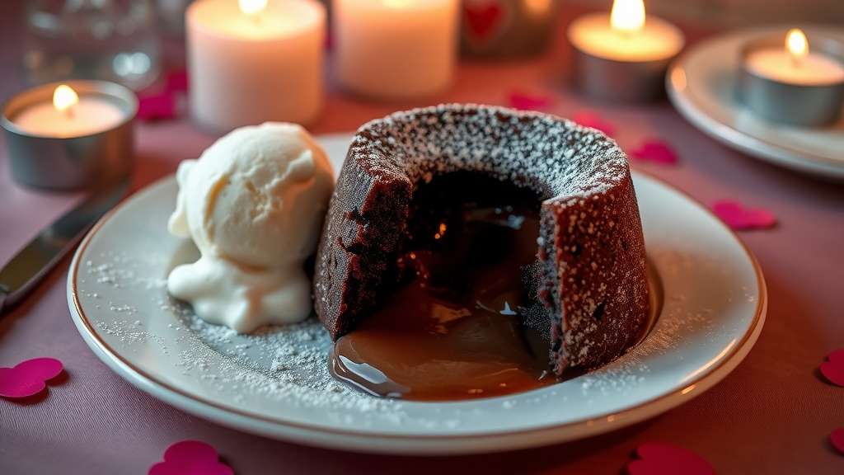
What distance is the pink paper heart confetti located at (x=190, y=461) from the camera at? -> 32.9 centimetres
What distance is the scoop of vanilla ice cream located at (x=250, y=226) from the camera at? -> 38.5 centimetres
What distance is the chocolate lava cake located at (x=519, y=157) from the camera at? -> 38.5 centimetres
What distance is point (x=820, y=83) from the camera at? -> 47.8 centimetres
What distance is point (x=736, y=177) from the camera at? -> 47.9 centimetres
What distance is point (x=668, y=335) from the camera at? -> 35.8 centimetres
